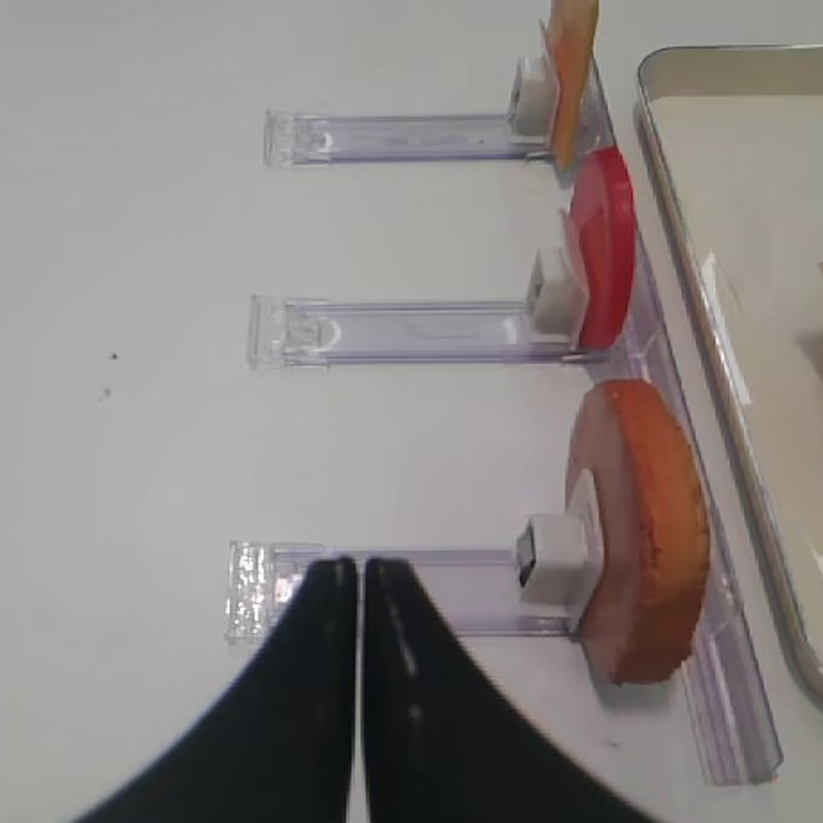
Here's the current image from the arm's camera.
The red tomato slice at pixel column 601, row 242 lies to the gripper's right.
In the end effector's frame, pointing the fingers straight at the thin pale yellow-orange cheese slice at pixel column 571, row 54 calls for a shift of 10.4 cm to the right and 6.5 cm up.
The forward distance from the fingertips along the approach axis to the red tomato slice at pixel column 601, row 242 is 23.9 cm.
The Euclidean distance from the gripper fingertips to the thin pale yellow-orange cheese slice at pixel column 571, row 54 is 36.1 cm.
